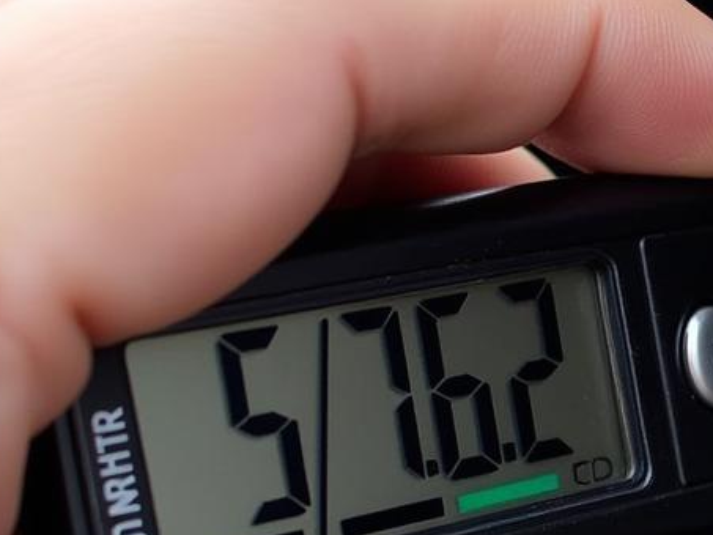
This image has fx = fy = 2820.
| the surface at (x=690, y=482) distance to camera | 263 mm |
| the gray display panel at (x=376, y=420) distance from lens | 251 mm |
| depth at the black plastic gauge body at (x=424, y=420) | 253 mm |
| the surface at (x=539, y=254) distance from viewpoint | 257 mm |
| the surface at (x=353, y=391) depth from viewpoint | 251 mm |
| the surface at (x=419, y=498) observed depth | 252 mm |
